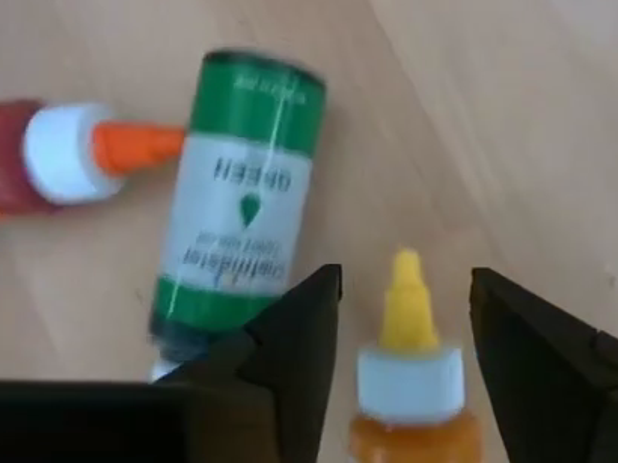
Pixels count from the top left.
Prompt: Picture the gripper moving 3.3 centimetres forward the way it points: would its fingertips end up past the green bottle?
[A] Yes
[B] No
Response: [A]

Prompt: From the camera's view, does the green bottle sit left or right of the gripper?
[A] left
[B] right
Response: [A]

